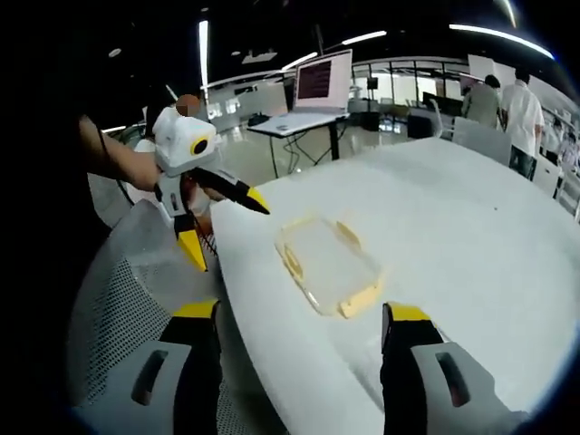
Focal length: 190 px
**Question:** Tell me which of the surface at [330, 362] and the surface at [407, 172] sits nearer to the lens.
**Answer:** the surface at [330, 362]

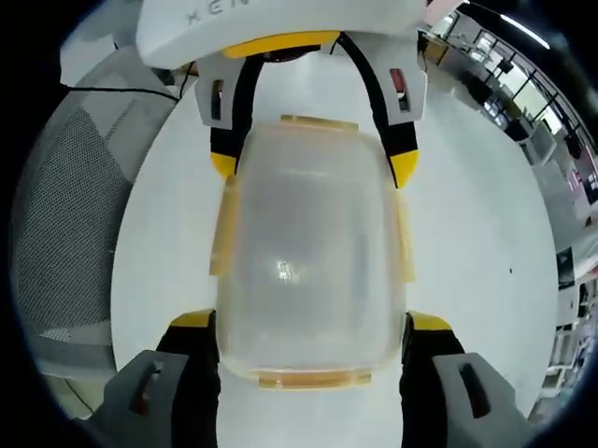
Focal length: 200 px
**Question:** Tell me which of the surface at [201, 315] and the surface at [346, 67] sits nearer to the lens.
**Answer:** the surface at [201, 315]

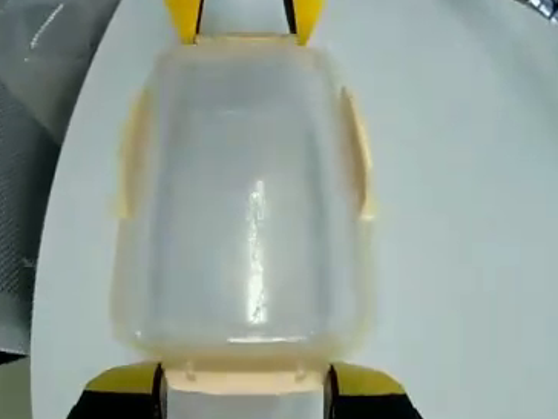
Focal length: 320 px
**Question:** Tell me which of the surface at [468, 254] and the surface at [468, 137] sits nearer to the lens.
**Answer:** the surface at [468, 254]

